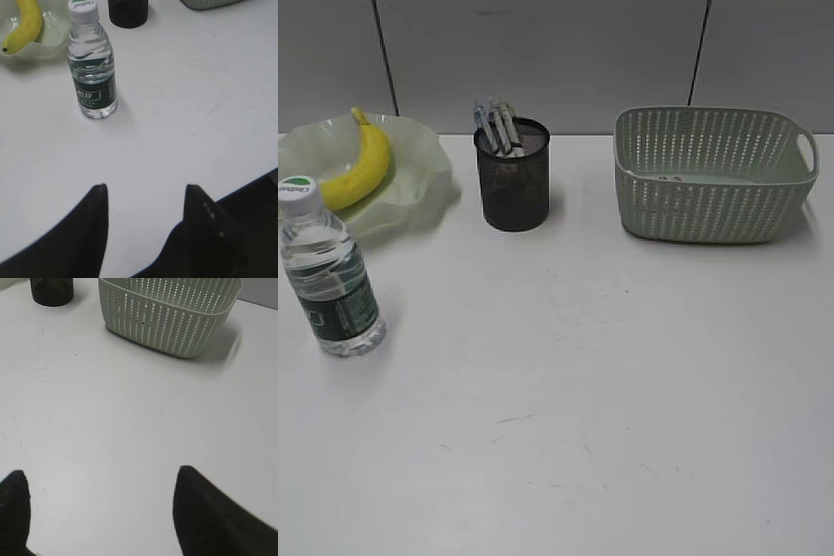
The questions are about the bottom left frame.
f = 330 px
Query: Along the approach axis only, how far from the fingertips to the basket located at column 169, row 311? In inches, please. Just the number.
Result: 14.9
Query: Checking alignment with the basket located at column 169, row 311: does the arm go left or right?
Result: right
